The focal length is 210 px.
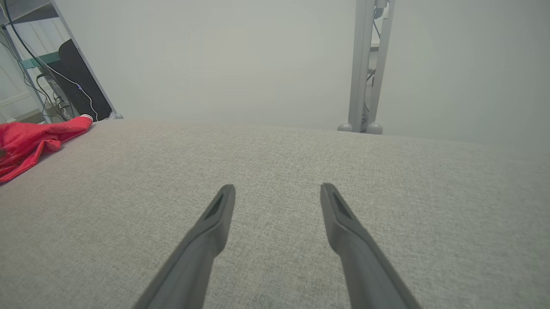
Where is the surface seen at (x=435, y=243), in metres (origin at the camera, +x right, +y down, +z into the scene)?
(0.108, 0.049, 0.139)

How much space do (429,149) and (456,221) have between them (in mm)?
109

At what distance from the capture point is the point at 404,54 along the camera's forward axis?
0.44m

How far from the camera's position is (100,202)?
215mm

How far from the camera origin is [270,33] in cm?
51.0

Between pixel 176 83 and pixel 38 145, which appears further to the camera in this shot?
pixel 176 83

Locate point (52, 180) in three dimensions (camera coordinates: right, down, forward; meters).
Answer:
(-0.293, 0.014, 0.270)

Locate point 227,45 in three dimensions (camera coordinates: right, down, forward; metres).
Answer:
(-0.127, -0.337, 0.568)

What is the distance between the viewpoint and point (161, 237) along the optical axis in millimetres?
168

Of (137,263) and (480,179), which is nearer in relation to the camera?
(137,263)

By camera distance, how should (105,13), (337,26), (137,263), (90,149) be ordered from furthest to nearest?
(105,13) > (337,26) > (90,149) > (137,263)

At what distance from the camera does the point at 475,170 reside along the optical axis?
195mm

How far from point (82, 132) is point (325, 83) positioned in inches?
21.76

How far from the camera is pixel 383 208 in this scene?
16.7 centimetres

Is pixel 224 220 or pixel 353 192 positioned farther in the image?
pixel 353 192

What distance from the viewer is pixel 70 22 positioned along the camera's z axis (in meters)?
0.72

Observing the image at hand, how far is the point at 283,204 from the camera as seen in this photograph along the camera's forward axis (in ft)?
0.59

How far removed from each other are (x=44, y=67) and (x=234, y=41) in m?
1.36

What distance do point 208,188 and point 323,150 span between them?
0.450 ft

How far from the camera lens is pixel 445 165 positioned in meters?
0.20

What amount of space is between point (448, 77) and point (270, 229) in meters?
0.52

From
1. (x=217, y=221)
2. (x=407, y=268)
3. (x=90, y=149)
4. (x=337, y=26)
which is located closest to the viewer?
(x=217, y=221)

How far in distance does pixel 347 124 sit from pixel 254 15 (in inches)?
13.96
